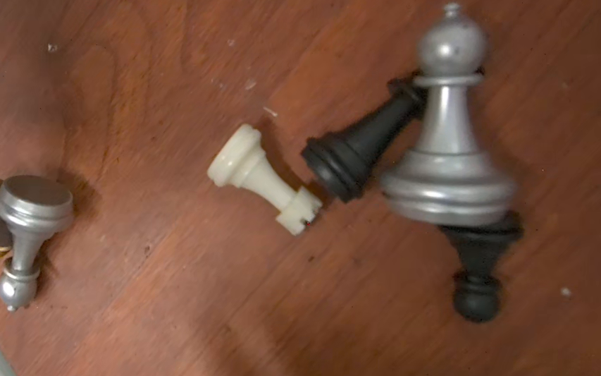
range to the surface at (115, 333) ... 14 centimetres.
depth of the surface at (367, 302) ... 13 centimetres.
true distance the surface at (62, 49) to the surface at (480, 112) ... 12 centimetres.
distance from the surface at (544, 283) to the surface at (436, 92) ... 5 centimetres.
